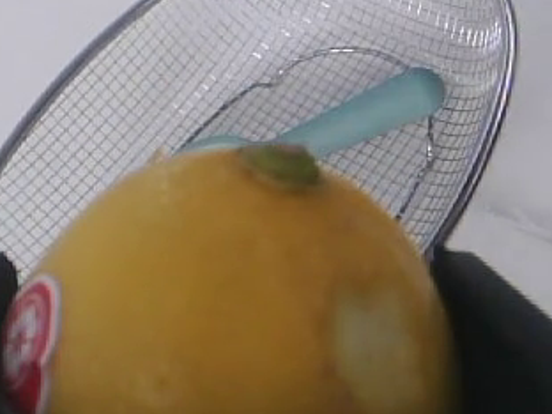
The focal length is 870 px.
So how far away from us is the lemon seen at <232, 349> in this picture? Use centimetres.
Roughly 8.1 cm.

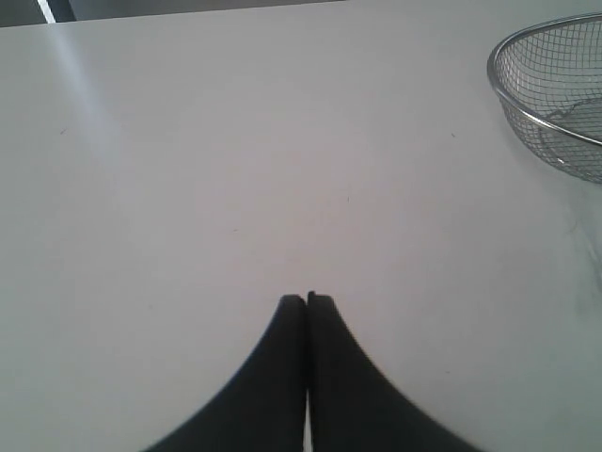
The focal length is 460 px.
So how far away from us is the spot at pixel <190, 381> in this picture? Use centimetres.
Roughly 24.2 cm.

